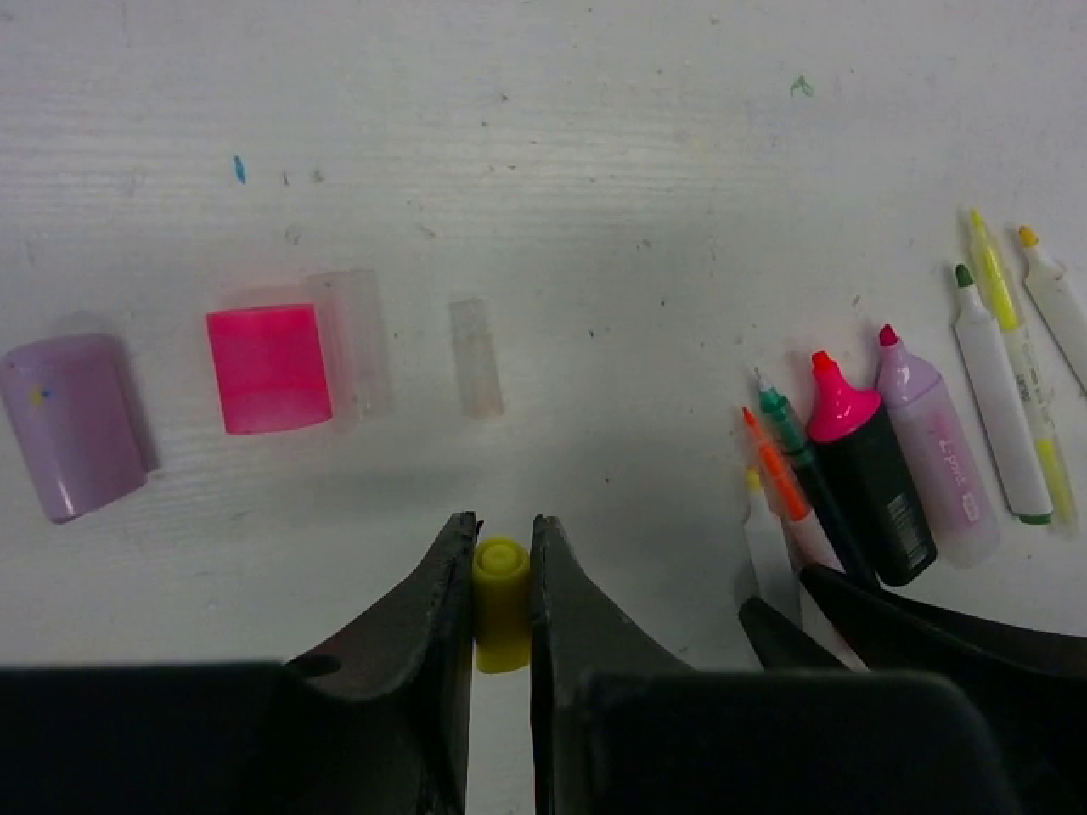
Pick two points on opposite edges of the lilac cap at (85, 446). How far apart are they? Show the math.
Real size ~ 4.1 cm
Edges: (52, 338), (104, 505)
Size in pixels = sqrt((104 - 52)**2 + (505 - 338)**2) = 175 px
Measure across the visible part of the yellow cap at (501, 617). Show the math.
Real size ~ 2.7 cm
Edges: (501, 535), (501, 673)
Size in pixels = 673 - 535 = 138 px
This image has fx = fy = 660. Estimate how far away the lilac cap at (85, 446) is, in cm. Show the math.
Depth = focal length * real size / size in pixels = 660 * 4.1 / 175 = 15.5 cm
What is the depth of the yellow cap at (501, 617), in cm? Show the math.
Depth = focal length * real size / size in pixels = 660 * 2.7 / 138 = 12.9 cm
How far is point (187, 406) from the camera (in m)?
0.173
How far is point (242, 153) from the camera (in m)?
0.162
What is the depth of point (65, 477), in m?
0.152
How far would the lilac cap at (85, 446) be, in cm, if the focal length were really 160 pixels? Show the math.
Depth = focal length * real size / size in pixels = 160 * 4.1 / 175 = 3.7 cm
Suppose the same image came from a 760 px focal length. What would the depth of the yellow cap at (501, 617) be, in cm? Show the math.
Depth = focal length * real size / size in pixels = 760 * 2.7 / 138 = 14.9 cm
